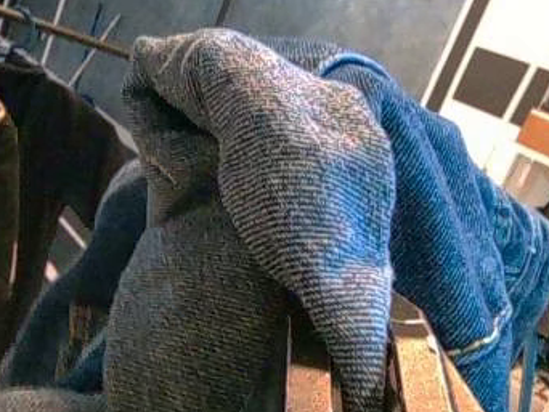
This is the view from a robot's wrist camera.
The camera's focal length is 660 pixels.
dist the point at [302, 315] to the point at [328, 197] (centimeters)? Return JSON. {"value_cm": 1.6}
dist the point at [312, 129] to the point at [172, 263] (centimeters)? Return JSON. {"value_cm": 3.3}
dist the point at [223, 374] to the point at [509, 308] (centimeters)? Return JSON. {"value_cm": 7.0}
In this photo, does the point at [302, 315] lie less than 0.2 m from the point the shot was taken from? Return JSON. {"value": true}
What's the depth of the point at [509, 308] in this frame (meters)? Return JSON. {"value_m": 0.139}
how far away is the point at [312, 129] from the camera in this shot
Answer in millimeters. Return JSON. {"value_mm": 94}
